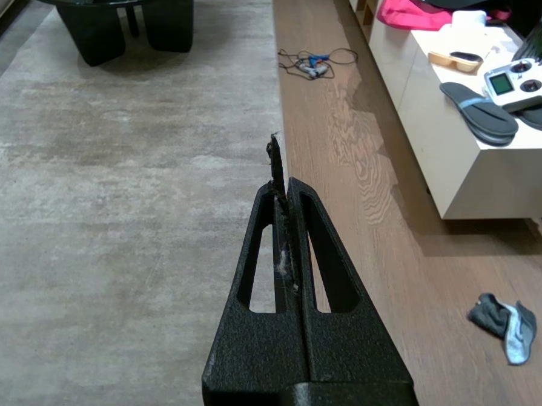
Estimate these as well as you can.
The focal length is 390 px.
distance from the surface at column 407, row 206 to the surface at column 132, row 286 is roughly 1.0 meters
